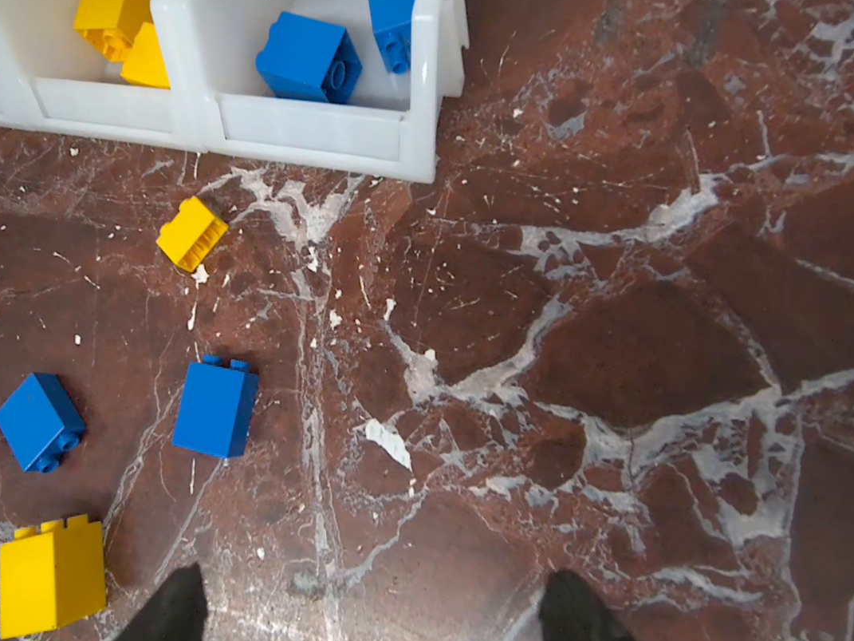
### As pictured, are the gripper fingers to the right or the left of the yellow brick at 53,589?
right

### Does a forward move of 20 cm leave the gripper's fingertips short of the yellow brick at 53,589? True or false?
false

